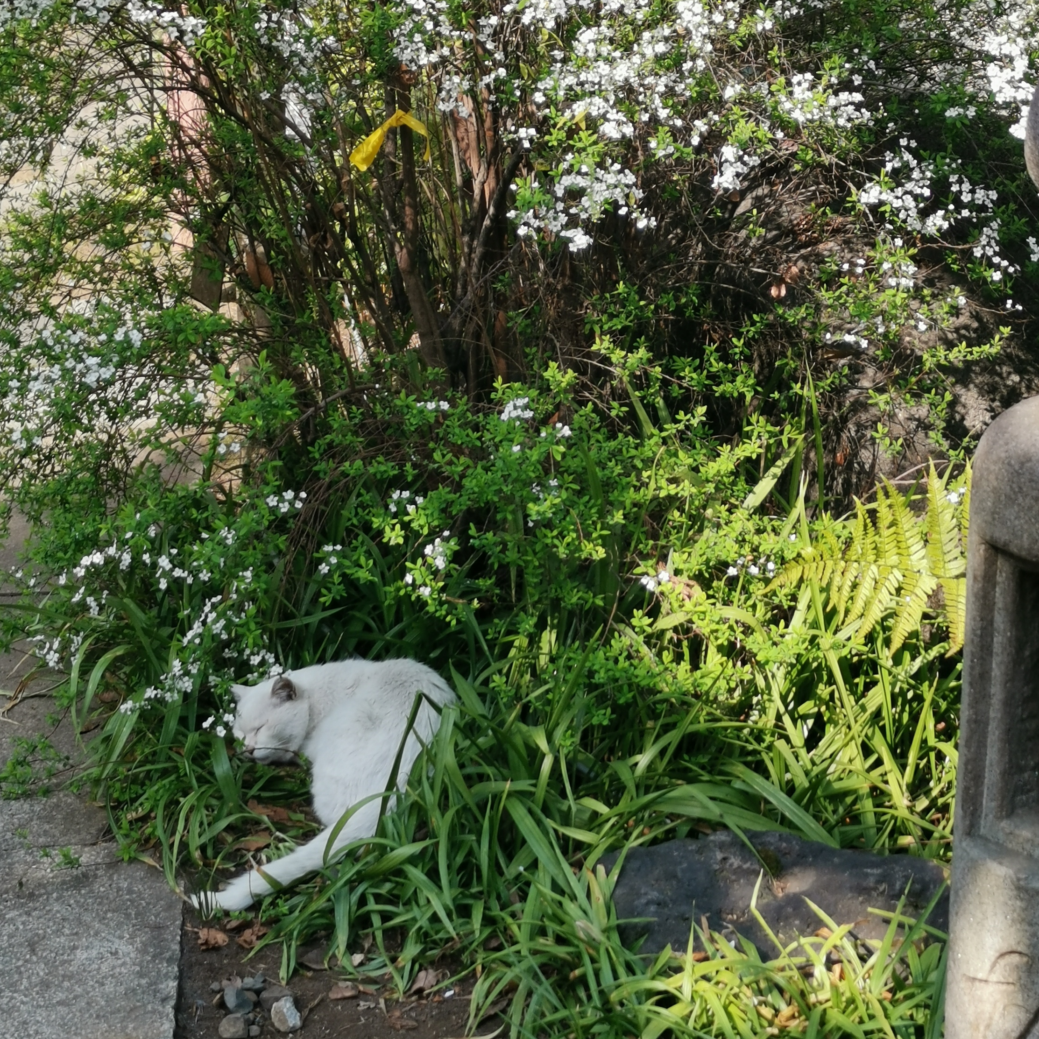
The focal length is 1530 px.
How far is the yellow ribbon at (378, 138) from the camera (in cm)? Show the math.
Opposite edges: (349, 155), (429, 141)
Physical size ≈ 25.8 cm
Size in pixels = √((429 - 349)² + (155 - 141)²) = 81 px
Depth = focal length · physical size / size in pixels = 1530 · 25.8 / 81 = 487.3 cm
